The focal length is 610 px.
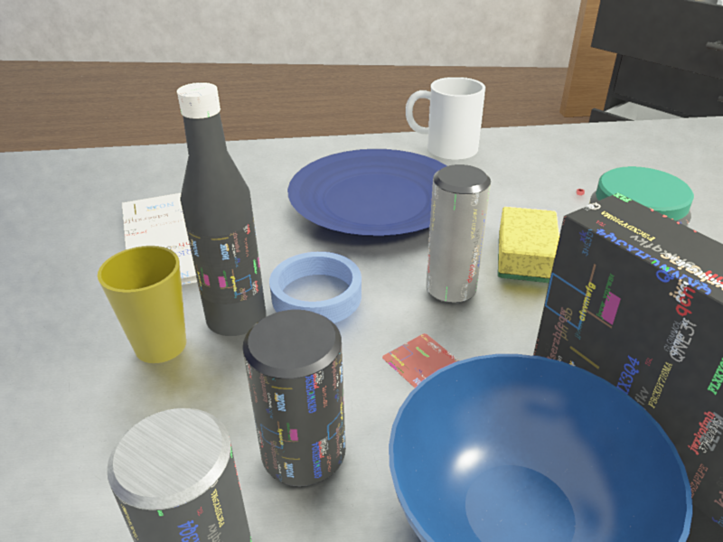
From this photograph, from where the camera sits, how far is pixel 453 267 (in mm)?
592

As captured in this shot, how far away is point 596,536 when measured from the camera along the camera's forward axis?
0.413 metres

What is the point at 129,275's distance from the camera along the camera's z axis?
1.814 ft

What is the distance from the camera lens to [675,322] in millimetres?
399

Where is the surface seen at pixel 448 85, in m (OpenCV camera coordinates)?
(0.128, -0.272, 0.894)

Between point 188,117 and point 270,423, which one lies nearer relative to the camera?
point 270,423

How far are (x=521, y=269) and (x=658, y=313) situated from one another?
0.787 feet

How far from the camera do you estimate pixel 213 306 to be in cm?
56.8

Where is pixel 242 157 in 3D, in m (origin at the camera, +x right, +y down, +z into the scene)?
(-0.175, -0.167, 0.898)

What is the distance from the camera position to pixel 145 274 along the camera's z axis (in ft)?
1.838

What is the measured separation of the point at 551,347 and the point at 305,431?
0.225 metres

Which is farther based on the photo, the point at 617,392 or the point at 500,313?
the point at 500,313

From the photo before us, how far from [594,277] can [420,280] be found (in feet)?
0.770

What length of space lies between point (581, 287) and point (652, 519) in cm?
16.4

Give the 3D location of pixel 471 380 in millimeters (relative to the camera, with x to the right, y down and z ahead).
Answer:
(85, 85, 471)

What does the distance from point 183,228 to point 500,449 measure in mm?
451

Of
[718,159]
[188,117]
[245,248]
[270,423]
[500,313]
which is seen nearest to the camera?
[270,423]

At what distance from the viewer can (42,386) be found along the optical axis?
1.761 ft

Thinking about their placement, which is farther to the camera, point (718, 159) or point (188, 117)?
point (718, 159)

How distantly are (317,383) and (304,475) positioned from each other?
0.301ft

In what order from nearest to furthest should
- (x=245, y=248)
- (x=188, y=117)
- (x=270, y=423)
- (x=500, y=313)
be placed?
(x=270, y=423) → (x=188, y=117) → (x=245, y=248) → (x=500, y=313)

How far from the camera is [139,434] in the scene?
34.3cm

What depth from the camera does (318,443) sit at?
0.425 metres
